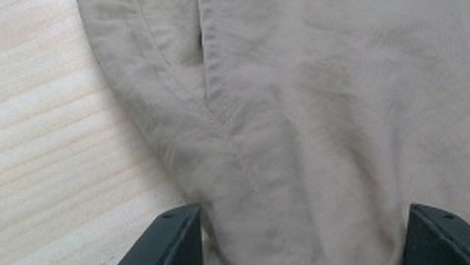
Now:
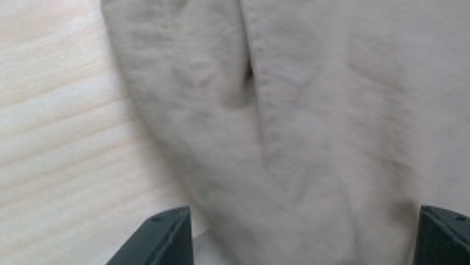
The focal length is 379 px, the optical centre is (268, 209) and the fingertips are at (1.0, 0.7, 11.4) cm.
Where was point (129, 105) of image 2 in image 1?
[105, 96]
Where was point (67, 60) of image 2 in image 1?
[46, 61]
